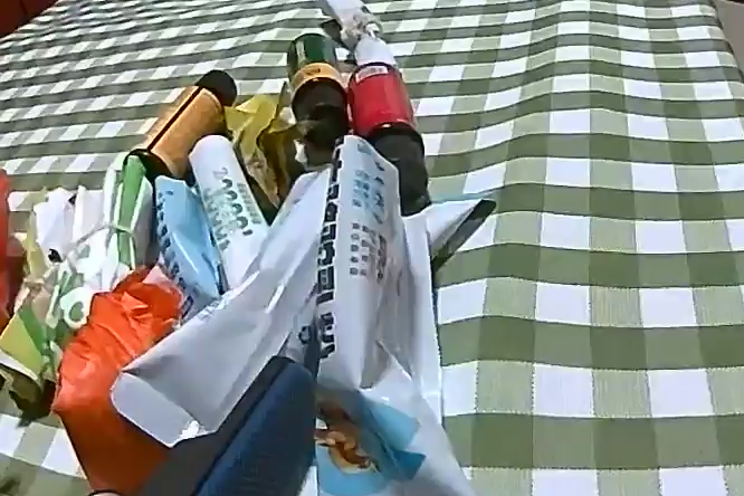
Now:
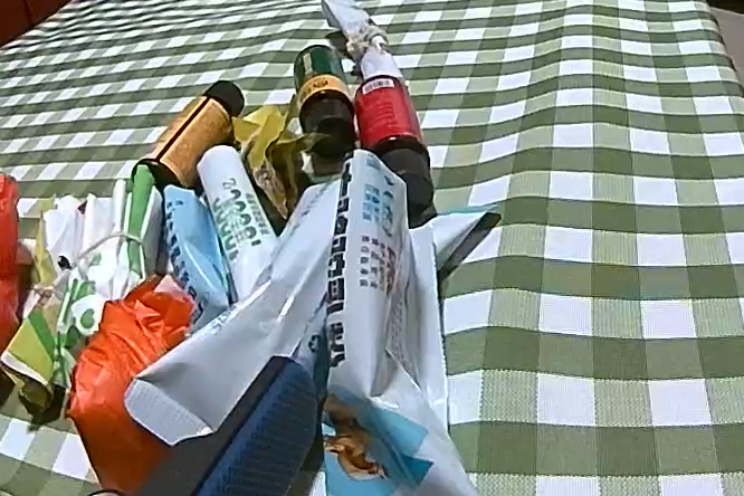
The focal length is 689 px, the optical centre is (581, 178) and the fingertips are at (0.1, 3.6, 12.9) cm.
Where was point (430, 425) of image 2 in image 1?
[422, 417]
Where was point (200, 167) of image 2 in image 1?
[192, 157]
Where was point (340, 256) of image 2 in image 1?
[330, 244]
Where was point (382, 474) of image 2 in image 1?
[373, 468]
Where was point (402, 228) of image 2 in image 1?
[394, 215]
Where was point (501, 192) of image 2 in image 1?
[496, 180]
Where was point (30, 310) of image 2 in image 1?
[20, 303]
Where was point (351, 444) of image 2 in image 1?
[342, 437]
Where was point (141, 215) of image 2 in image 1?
[131, 206]
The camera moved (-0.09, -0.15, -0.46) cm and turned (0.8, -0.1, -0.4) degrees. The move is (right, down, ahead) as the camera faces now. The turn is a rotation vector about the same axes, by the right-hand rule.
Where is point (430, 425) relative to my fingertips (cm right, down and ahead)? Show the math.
In image 1: (422, 417)
Lens distortion: too large to triangulate
Estimated depth ≈ 13.7 cm
Right of the camera ≈ -3.2 cm
Down from the camera ≈ 5.2 cm
From the fingertips = (right, down, depth) − fingertips = (-3.2, 5.2, 13.7) − (0.1, 3.6, 12.9) = (-3.3, 1.6, 0.8) cm
Between the fingers? maybe
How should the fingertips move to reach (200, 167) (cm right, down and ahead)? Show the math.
In image 1: (192, 157)
Lens distortion: too large to triangulate
Estimated depth ≈ 23.7 cm
Right of the camera ≈ -14.7 cm
Down from the camera ≈ -0.4 cm
From the fingertips = (right, down, depth) − fingertips = (-14.7, -0.4, 23.7) − (0.1, 3.6, 12.9) = (-14.8, -4.0, 10.8) cm
Between the fingers? no
